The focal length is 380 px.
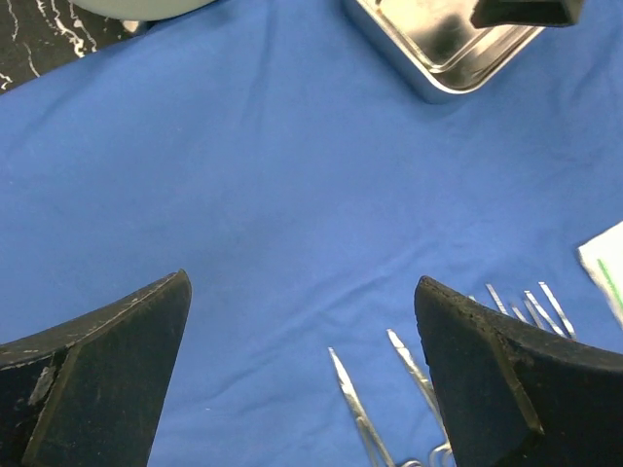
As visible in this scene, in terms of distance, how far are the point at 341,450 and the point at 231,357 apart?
0.126 meters

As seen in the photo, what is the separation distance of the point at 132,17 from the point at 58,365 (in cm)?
31.3

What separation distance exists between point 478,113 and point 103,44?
0.347 meters

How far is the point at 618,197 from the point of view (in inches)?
13.75

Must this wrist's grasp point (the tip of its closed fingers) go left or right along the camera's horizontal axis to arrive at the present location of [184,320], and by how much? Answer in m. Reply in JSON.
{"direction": "left", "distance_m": 0.044}

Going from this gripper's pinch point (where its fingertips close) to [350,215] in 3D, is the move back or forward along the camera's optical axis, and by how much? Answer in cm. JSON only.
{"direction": "forward", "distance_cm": 19.2}

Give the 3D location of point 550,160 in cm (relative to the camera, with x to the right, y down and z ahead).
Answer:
(22.8, -7.0, 35.0)

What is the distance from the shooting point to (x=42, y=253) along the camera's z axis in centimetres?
32.9

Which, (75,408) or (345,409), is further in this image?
(345,409)

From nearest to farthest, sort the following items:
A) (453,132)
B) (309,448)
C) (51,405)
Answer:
(51,405)
(309,448)
(453,132)

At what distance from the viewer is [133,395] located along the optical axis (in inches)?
4.05

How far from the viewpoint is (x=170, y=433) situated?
32.4 centimetres

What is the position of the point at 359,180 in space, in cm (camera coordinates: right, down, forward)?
(5.0, -5.0, 34.3)

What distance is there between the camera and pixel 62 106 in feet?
1.095

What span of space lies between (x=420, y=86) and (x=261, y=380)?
0.291 m

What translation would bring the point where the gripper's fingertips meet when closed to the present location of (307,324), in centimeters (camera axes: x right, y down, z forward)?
(0.4, 5.8, 18.4)

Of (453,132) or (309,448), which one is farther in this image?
(453,132)

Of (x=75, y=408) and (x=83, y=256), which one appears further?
(x=83, y=256)

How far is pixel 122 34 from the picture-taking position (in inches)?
13.32

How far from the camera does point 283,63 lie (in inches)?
13.60

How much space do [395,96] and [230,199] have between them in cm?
17.8

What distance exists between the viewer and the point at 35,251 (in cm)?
32.9

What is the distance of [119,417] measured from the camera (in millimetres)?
95

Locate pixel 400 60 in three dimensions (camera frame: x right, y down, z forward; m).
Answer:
(0.082, -0.149, 0.323)

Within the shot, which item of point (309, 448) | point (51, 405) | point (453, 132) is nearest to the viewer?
point (51, 405)

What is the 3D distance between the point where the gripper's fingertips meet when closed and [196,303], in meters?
0.207

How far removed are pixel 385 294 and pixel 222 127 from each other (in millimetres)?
207
